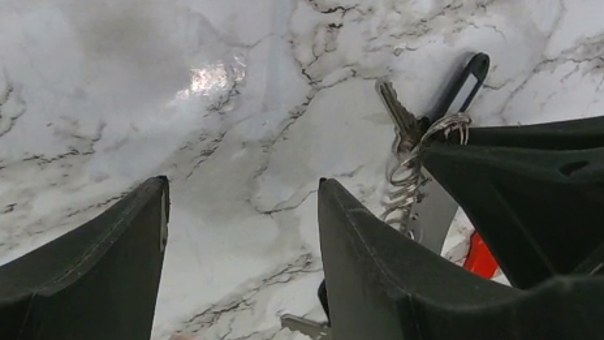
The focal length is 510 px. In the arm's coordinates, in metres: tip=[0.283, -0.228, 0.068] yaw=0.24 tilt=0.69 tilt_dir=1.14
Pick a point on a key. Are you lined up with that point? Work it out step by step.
Key: at (316, 330)
Going straight down, the gripper lands at: (182, 132)
Gap right in the image ≈ 0.067 m
Gap up in the image ≈ -0.126 m
Image right, in the arm's axes = (cos(yaw), sin(yaw)) = (cos(0.24), sin(0.24)) = (0.971, 0.238)
Image up, in the arm's axes = (-sin(yaw), cos(yaw)) = (-0.238, 0.971)
Move = gap right × image right + gap up × image up = 0.067 × (0.971, 0.238) + (-0.126) × (-0.238, 0.971) = (0.095, -0.106) m
Goal = tip + move = (0.283, -0.228) + (0.095, -0.106) = (0.378, -0.334) m
Distance to move = √(0.095² + (-0.106)²) = 0.142 m
Lined up (within 0.02 m)? 0.142 ≥ 0.02, so no
